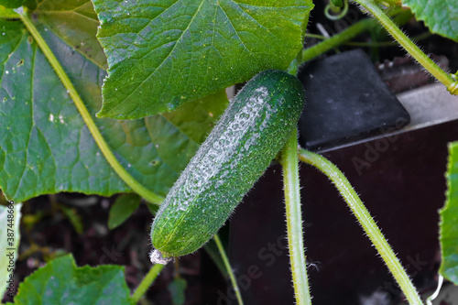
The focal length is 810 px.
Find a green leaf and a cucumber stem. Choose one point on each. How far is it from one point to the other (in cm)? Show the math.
Green leaf: pixel (74, 285), depth ~ 46.9 cm
Cucumber stem: pixel (87, 116), depth ~ 49.5 cm
Offset in the image plane ~ 9.9 cm
Depth offset = 49.5 - 46.9 = 2.6 cm
Distance = sqrt(offset in the image plane**2 + depth offset**2) = sqrt(9.9**2 + 2.6**2) = 10.2 cm
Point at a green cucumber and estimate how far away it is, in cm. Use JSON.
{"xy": [227, 163], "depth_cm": 41.4}
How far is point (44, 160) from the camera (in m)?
0.489
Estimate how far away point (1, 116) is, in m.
0.478
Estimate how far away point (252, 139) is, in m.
0.418
